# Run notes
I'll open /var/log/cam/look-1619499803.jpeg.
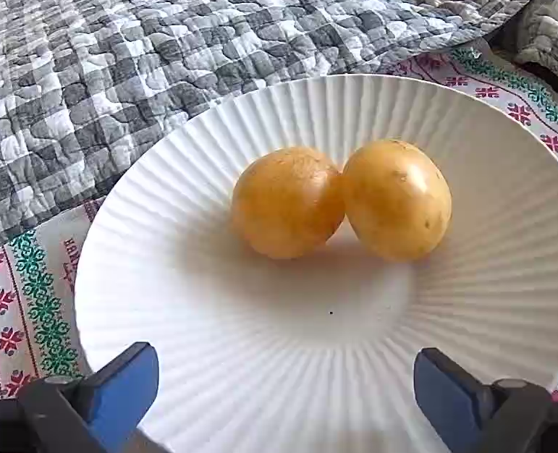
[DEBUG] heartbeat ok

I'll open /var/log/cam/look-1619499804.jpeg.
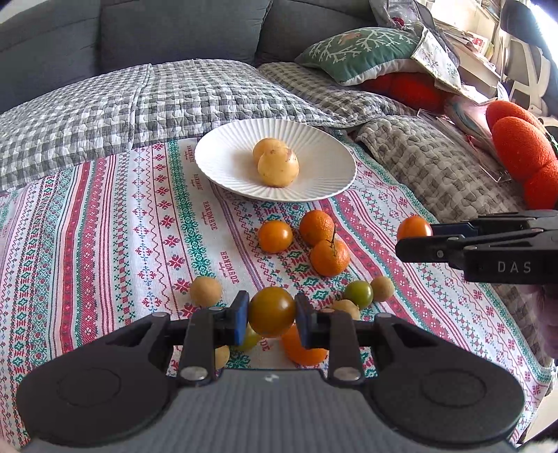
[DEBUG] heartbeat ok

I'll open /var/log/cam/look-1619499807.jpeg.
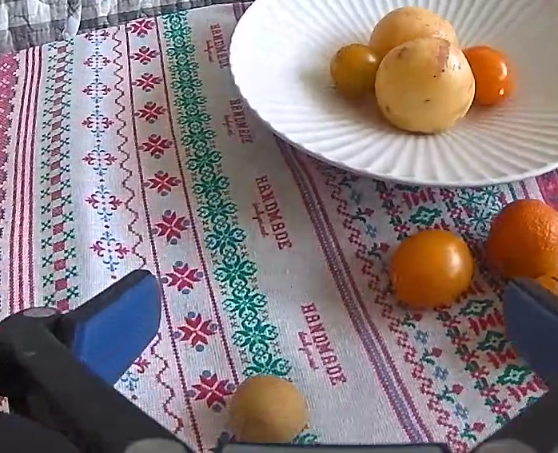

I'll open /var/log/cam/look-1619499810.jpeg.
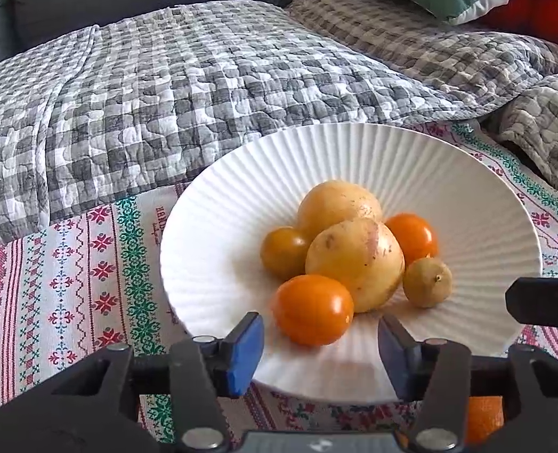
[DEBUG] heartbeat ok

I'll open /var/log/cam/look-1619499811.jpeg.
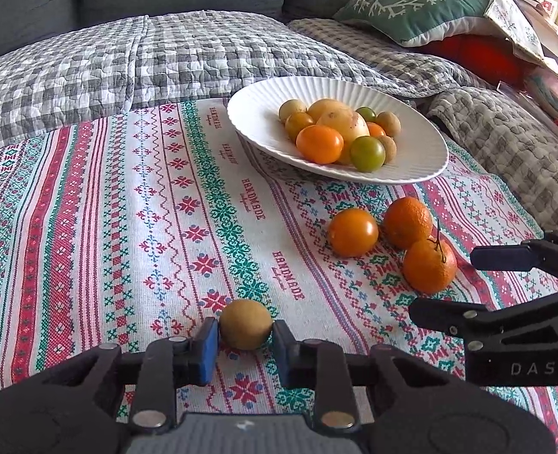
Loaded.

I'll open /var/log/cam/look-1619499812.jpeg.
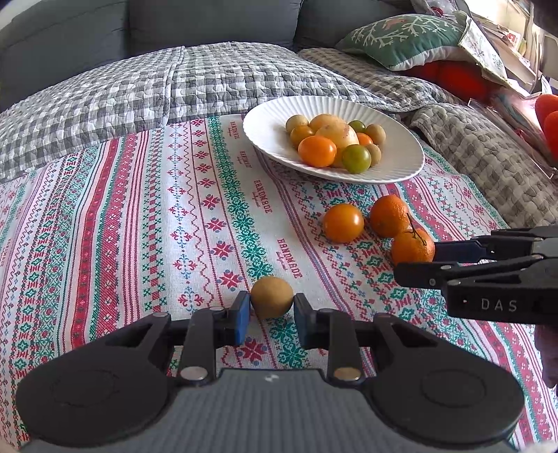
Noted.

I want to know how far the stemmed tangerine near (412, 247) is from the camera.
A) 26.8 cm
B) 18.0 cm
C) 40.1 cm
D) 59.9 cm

B

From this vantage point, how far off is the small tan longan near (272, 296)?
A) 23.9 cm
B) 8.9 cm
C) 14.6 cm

C

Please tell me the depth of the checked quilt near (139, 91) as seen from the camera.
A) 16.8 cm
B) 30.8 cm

B

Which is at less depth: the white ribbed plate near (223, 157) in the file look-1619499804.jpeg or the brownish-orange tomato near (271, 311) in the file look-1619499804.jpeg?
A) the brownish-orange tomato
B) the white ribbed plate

A

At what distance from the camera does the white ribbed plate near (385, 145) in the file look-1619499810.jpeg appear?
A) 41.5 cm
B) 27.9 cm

B

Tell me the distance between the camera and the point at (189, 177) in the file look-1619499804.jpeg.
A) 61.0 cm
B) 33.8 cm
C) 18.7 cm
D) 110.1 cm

B

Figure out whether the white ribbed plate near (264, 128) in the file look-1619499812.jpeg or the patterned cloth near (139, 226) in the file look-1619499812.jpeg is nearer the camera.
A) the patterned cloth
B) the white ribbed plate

A

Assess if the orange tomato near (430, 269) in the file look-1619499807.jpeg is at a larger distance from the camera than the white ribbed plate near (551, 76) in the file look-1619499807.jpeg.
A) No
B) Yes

A

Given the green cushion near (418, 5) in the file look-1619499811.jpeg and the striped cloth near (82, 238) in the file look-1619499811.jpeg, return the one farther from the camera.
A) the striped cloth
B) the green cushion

B

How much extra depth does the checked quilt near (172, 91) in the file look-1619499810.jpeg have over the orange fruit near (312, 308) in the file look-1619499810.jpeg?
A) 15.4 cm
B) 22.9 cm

A

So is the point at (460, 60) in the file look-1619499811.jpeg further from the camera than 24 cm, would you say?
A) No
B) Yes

B

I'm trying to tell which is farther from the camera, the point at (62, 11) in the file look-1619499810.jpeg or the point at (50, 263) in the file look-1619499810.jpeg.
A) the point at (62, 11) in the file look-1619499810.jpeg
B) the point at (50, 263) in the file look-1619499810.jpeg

A

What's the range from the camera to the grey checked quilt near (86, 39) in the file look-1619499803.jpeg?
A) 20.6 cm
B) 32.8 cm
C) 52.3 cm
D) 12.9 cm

B

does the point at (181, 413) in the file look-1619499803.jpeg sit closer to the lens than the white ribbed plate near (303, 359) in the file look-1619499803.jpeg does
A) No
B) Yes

B

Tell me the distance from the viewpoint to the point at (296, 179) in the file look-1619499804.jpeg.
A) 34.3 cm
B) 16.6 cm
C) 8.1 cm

A

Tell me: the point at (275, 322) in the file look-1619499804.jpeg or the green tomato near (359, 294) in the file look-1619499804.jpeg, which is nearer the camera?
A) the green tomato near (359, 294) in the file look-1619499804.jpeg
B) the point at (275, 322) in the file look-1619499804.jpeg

B

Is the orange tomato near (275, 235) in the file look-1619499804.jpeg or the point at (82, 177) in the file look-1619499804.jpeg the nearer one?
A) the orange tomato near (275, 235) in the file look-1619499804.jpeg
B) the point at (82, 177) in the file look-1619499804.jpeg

A

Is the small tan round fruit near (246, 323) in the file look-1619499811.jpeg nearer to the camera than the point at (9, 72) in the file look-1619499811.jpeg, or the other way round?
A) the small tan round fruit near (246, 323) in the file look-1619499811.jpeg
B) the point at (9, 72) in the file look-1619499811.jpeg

A

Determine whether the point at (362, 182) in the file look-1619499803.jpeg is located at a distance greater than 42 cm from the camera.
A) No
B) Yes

A

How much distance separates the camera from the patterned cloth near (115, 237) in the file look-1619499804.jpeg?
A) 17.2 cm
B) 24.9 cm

B

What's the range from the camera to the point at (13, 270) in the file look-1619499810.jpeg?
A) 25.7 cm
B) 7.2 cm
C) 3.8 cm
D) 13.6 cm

A

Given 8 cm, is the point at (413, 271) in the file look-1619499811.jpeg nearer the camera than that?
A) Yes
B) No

B

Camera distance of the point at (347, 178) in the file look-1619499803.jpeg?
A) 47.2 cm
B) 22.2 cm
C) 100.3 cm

B

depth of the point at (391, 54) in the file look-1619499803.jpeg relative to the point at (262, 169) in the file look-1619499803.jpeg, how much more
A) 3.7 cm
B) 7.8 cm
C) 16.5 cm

B

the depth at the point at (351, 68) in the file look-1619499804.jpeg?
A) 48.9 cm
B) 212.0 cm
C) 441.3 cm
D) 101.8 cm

A

